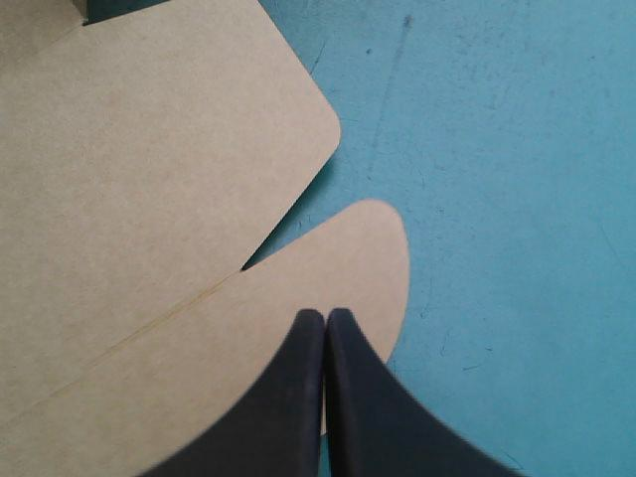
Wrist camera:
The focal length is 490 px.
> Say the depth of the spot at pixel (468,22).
35.2 cm
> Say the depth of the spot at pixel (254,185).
28.8 cm
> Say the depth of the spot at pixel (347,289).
29.3 cm
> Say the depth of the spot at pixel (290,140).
31.6 cm
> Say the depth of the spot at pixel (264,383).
8.5 cm
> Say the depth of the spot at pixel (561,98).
33.8 cm
